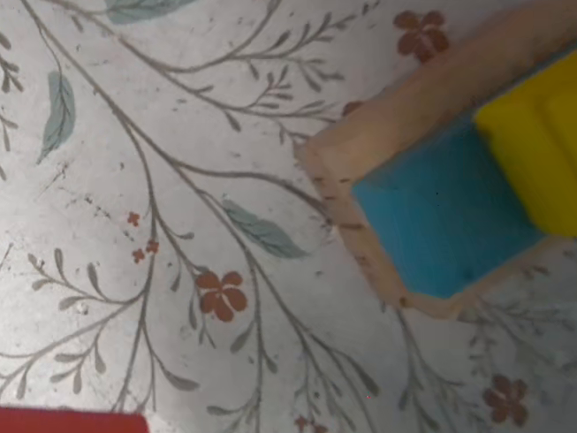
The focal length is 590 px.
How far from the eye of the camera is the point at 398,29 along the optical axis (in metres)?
0.206

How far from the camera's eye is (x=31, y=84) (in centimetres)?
16.9

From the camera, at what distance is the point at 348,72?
201 millimetres

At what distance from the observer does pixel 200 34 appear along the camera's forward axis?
18.6 cm

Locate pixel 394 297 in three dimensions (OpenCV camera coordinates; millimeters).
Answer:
(26, 21, 195)

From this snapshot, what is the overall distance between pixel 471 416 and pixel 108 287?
0.372 ft

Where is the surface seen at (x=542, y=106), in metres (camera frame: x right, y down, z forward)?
(0.046, -0.021, 0.146)

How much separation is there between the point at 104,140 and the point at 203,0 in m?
0.051

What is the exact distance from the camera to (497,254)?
0.545 ft

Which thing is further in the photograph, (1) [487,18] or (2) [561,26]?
(1) [487,18]

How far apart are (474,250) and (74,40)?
0.117 meters

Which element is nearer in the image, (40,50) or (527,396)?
(40,50)

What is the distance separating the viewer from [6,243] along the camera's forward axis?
16.8 centimetres

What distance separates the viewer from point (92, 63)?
0.574ft

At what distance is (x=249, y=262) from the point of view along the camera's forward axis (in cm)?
19.3

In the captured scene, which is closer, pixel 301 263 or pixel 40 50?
pixel 40 50

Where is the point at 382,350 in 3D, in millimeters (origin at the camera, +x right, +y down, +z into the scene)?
(24, 37, 207)

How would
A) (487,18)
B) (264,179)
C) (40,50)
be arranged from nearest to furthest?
(40,50) < (264,179) < (487,18)

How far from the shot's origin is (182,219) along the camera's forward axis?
18.6cm

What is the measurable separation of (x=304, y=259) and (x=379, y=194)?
46 mm

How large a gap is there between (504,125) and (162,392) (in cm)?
11.1

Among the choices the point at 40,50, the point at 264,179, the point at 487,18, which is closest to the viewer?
the point at 40,50
